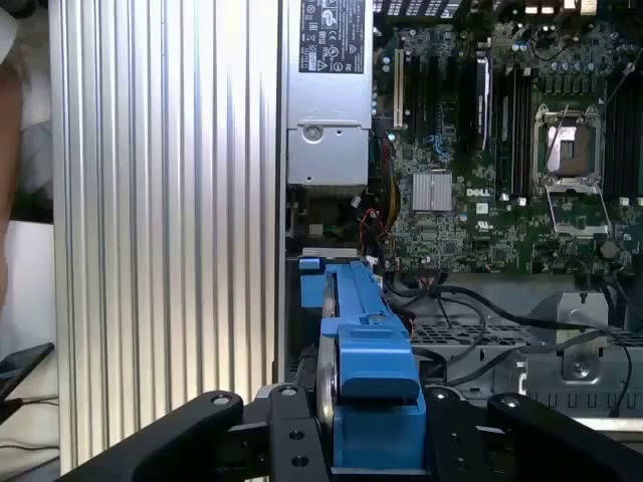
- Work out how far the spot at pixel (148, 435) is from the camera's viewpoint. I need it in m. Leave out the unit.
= 0.095
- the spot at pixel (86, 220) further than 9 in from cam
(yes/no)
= yes
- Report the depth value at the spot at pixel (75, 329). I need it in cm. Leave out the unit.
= 47.6
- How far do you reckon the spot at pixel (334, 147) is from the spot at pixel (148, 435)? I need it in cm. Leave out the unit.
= 25.1
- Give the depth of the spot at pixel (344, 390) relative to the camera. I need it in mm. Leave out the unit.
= 109
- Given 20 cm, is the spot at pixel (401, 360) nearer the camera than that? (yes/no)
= yes
